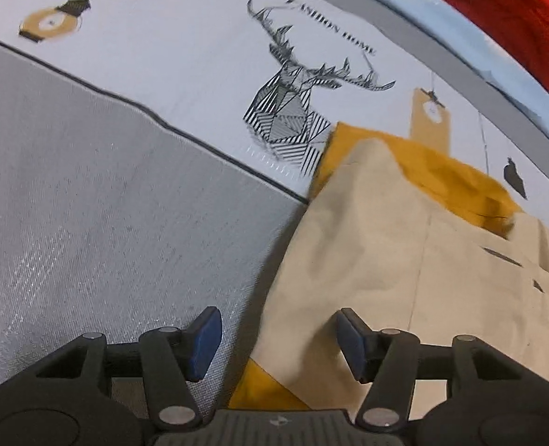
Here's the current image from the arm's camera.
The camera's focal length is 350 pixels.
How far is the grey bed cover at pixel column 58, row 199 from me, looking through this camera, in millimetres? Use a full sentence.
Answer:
From the lens, the grey bed cover at pixel column 58, row 199 is about 182 millimetres away.
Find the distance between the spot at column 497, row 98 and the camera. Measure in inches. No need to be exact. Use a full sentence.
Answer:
The distance between the lens and the spot at column 497, row 98 is 20 inches.
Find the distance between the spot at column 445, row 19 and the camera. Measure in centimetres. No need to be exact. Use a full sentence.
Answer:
The z-distance from the camera to the spot at column 445, row 19 is 49 centimetres.
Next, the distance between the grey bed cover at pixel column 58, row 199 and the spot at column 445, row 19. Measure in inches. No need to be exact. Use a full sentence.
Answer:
Measured in 3D, the distance from the grey bed cover at pixel column 58, row 199 to the spot at column 445, row 19 is 25 inches.
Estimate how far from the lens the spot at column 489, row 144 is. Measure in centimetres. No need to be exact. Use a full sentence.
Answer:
From where the picture was taken, the spot at column 489, row 144 is about 41 centimetres away.
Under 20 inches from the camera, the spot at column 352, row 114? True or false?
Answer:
true
